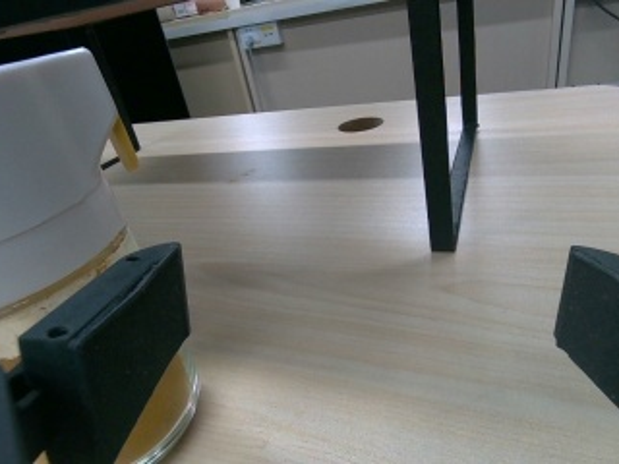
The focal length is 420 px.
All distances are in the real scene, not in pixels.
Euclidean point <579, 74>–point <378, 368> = 143.1cm
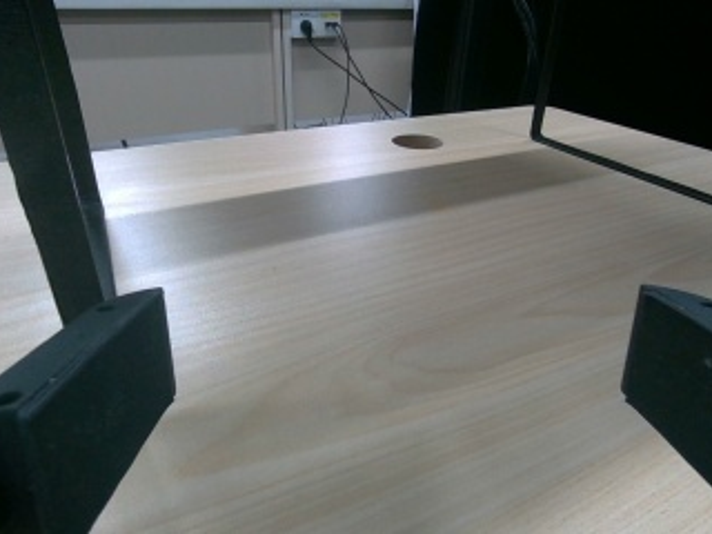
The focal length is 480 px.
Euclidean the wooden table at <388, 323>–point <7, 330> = 20.9cm
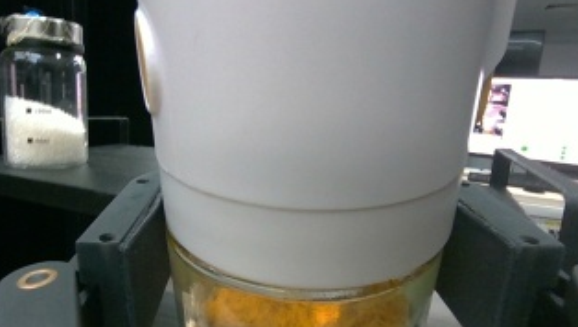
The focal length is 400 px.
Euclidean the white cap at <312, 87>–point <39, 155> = 26.6cm
